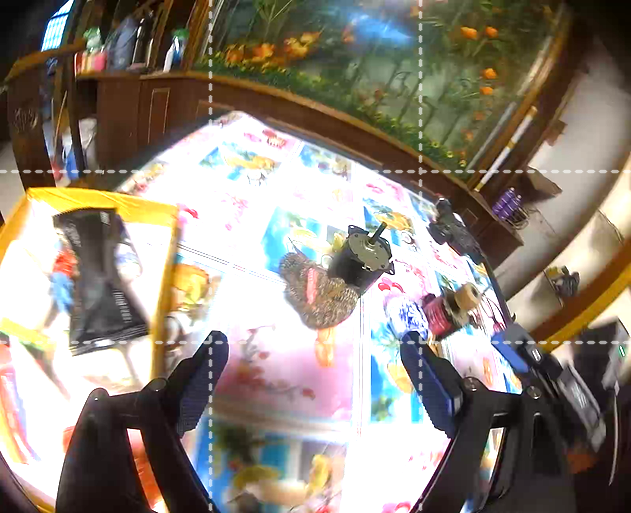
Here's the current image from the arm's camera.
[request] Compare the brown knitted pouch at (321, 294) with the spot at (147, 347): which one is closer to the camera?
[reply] spot at (147, 347)
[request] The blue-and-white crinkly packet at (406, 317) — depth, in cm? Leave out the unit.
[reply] 27.7
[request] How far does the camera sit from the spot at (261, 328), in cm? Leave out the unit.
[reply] 22.7
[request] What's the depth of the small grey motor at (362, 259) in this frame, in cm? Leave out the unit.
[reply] 25.9
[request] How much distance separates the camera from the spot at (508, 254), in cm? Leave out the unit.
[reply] 138.5
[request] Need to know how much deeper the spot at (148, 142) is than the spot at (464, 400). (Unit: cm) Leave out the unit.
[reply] 101.8
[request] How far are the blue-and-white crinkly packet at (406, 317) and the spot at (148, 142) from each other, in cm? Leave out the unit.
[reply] 160.7
